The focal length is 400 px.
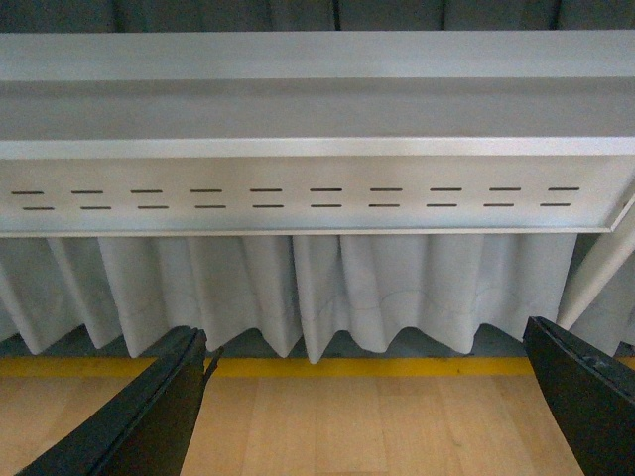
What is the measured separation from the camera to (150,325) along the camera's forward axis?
77.4 cm

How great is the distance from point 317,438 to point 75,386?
0.53m

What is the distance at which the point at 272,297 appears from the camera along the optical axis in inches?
28.24

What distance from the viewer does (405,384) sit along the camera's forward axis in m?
0.79

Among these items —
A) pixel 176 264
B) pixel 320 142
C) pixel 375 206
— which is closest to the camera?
pixel 320 142

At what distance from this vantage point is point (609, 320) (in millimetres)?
735

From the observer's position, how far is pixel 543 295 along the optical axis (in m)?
0.67

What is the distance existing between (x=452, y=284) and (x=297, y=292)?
281 mm

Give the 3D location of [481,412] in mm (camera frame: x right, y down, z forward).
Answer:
(307, 318, 737)

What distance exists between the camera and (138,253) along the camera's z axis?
70.7 centimetres

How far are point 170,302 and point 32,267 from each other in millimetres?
255

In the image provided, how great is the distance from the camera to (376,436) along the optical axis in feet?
2.28

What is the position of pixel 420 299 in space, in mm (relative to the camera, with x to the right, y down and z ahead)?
(193, 108, 746)

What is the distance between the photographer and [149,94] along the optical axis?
532 millimetres

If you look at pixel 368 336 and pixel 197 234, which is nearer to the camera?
pixel 197 234

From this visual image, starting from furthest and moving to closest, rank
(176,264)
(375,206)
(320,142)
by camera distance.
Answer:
(176,264) → (375,206) → (320,142)

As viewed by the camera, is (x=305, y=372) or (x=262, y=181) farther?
(x=305, y=372)

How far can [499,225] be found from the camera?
1.997ft

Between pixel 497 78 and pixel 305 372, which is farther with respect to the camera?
pixel 305 372

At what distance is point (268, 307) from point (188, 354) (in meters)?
0.66

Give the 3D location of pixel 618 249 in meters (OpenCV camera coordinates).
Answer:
(0.475, 0.010, 0.618)

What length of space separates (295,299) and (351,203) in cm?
25.4

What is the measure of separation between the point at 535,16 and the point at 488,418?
0.66m
